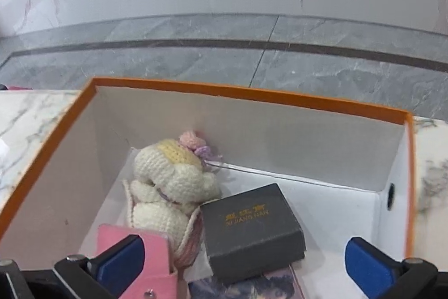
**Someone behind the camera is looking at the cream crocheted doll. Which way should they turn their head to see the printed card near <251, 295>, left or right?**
right

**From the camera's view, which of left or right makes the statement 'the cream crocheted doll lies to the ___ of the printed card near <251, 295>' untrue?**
right

